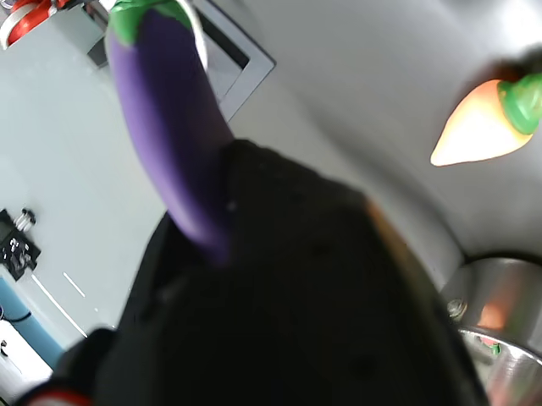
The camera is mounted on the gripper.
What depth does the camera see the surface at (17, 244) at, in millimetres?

Close to 410 millimetres.

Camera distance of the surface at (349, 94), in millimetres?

The depth is 308 millimetres.

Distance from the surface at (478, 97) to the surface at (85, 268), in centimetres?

That's roughly 50.1 centimetres.

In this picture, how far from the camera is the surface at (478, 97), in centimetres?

Depth: 18.5 centimetres.

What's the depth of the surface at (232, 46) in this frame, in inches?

Roughly 14.2 inches.

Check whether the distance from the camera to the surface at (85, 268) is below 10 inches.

nope

